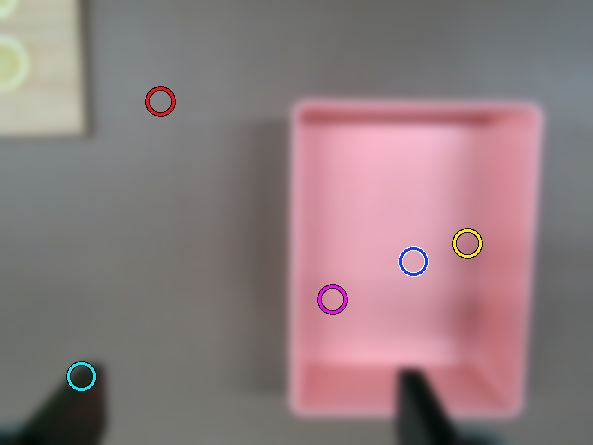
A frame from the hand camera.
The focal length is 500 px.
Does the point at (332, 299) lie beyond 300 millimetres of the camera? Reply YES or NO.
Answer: YES.
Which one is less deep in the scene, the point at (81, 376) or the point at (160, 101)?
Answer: The point at (81, 376).
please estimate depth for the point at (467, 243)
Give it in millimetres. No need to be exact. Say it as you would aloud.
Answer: Five hundred ninety-six millimetres.
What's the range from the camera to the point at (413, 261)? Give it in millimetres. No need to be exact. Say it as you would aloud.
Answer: Five hundred ninety-nine millimetres.
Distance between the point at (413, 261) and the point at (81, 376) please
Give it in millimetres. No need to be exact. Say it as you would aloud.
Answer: Five hundred one millimetres.
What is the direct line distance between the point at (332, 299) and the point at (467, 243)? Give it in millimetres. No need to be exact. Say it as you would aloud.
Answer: One hundred seventy-four millimetres.
